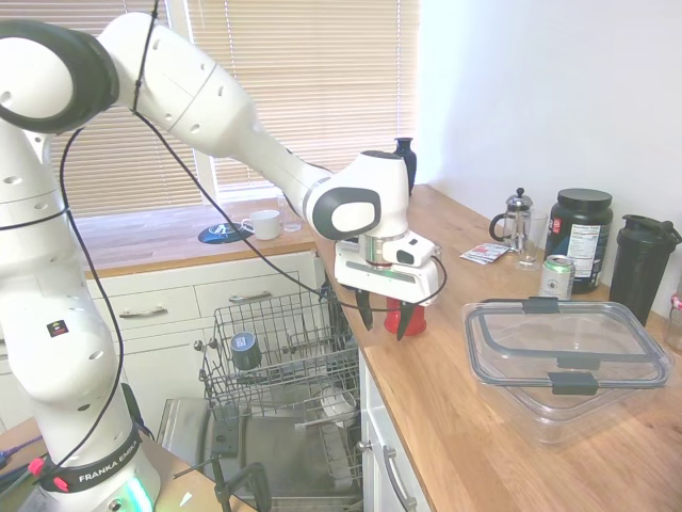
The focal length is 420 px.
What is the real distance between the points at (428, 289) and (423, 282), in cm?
1.6
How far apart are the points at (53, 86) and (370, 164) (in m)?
0.403
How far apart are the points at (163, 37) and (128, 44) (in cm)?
3.9
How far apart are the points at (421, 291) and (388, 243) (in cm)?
10.1
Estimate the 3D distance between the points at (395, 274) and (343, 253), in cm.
10.8
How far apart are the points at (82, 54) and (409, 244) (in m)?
0.499
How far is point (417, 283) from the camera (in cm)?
70.6
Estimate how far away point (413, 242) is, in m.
0.700
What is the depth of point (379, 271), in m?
0.745
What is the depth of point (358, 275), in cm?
77.4
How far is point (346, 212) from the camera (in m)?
0.627
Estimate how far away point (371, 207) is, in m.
0.639
